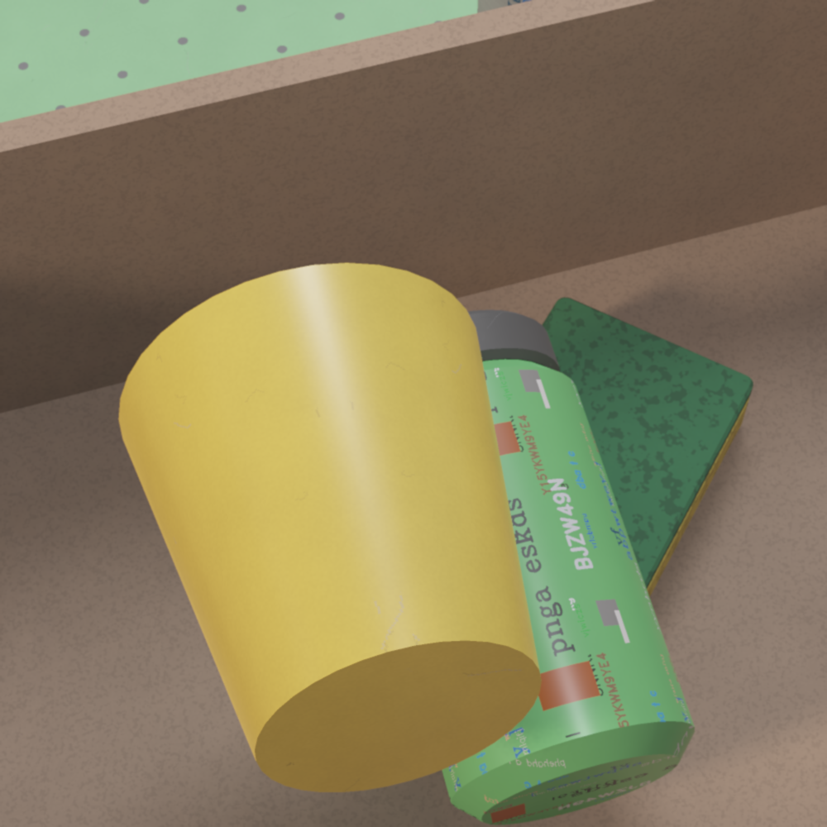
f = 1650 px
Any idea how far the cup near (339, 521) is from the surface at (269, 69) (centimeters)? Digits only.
15.8
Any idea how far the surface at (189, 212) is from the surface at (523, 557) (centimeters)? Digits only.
14.2
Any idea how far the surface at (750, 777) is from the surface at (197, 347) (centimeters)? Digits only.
20.7
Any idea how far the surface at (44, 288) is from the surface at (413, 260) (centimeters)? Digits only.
11.3
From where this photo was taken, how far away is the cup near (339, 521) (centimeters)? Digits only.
32.5
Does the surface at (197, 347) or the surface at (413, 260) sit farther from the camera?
surface at (413, 260)
